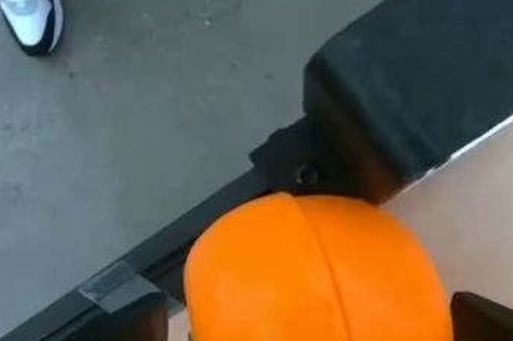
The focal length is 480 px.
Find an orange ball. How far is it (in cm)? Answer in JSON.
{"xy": [320, 331], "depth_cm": 7.7}
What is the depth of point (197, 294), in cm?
8.3
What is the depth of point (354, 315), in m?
0.08
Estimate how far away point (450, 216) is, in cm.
12.1
